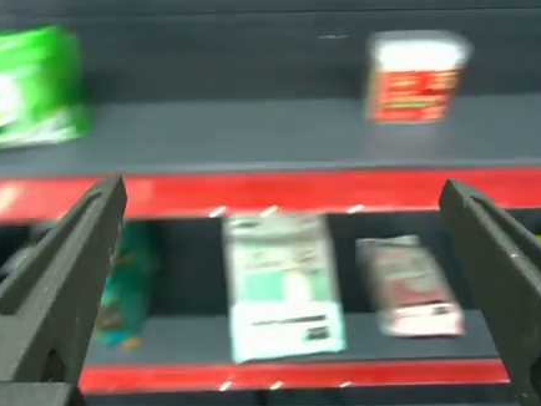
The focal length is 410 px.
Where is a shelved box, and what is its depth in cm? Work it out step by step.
Pixel: (414, 76)
Endpoints: (418, 30), (418, 122)
Size in pixels = 122 − 30 = 92 px
Physical size ≈ 9.8 cm
Depth = focal length × physical size ÷ size in pixels = 410 × 9.8 ÷ 92 = 43.7 cm
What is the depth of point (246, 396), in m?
1.036
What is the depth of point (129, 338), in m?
0.746
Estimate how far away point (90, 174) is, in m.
0.418
